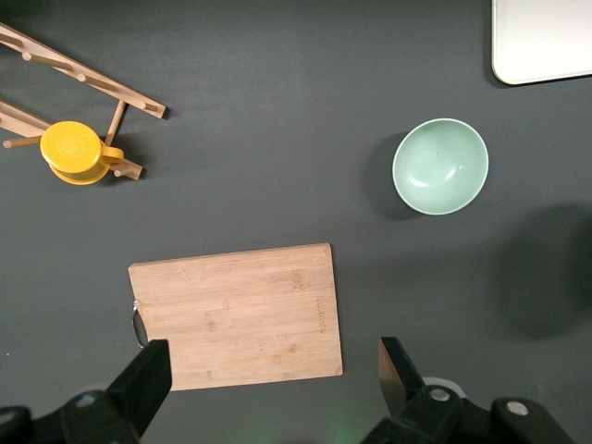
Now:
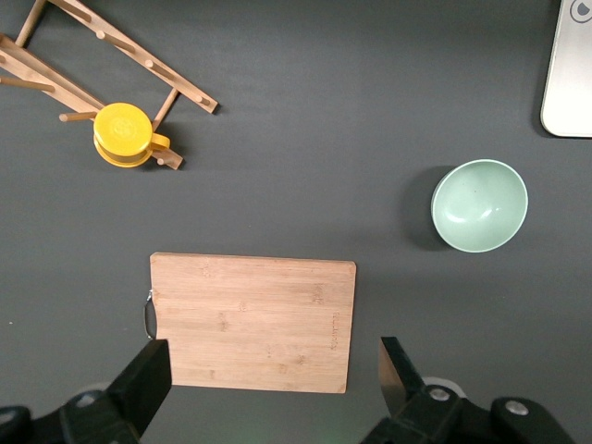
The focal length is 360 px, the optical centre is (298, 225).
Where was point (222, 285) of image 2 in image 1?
[202, 286]
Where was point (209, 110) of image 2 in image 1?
[158, 115]
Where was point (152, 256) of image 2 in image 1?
[130, 268]
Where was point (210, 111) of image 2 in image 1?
[159, 116]
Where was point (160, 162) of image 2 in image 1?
[117, 174]
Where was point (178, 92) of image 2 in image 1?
[125, 103]
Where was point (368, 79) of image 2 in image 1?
[310, 58]
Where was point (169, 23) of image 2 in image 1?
[105, 36]
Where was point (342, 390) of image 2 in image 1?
[340, 372]
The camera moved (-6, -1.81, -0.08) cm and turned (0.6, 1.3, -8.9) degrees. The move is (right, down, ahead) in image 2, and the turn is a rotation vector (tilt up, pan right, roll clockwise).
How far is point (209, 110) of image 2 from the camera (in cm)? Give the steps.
Match in image 1: (158, 115)
Lens distortion: small
Without the rotation = (158, 115) rotated by (-0.6, -1.3, 8.9) degrees = (168, 97)
Parallax in x = 168 − 209 = -41 px
Pixels from centre = 168 − 298 = -130 px
Depth = (focal length × move right − pixels from centre × move ahead) / parallax = (360 × (-6) − (-130) × (-0.08)) / (-41) = (-2160 − 10.4) / (-41) = -2170.4 / (-41) = 52.9 cm
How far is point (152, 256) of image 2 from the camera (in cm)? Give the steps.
Match in image 1: (130, 268)
Lens distortion: small
Without the rotation = (130, 268) rotated by (-0.6, -1.3, 8.9) degrees = (115, 245)
Parallax in x = 115 − 152 = -37 px
Pixels from centre = 115 − 298 = -183 px
Depth = (focal length × move right − pixels from centre × move ahead) / parallax = (360 × (-6) − (-183) × (-0.08)) / (-37) = (-2160 − 14.64) / (-37) = -2174.64 / (-37) = 58.8 cm
